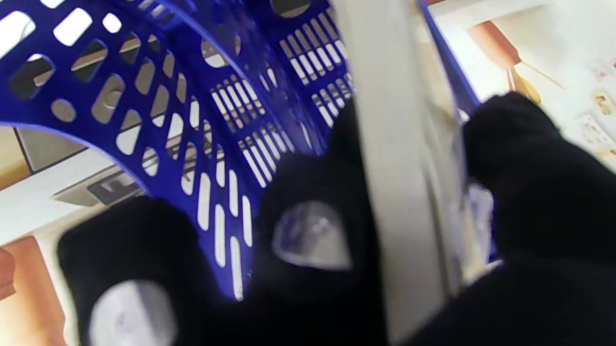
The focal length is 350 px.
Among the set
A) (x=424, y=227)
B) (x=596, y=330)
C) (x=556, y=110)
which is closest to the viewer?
(x=596, y=330)

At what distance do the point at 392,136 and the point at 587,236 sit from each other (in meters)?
0.035

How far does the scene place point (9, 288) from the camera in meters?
0.350

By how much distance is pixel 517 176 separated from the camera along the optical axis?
0.226 ft

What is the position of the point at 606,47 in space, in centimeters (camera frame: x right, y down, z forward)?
(44.4, -18.8, 52.6)

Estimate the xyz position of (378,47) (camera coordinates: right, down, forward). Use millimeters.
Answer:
(14, -26, 71)

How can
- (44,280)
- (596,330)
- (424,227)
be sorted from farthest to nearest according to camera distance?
(44,280) → (424,227) → (596,330)

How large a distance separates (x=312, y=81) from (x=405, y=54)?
0.797ft

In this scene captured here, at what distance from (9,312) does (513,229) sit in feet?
1.498

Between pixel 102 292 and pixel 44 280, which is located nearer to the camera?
pixel 102 292

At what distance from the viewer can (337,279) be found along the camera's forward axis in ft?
0.203

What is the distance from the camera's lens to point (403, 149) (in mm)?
71

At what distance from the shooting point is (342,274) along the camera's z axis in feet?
0.204

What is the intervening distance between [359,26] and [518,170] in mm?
42

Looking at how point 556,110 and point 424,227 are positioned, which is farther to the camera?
point 556,110

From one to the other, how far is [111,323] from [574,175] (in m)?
0.082

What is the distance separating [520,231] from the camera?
0.212ft

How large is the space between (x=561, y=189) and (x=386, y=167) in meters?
0.030

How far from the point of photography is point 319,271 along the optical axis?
0.203 feet

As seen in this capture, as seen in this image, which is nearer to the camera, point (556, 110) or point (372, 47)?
point (372, 47)

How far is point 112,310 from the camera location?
0.188ft

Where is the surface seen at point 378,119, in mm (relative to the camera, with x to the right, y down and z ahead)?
(14, -11, 73)

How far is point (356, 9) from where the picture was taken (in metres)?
0.071
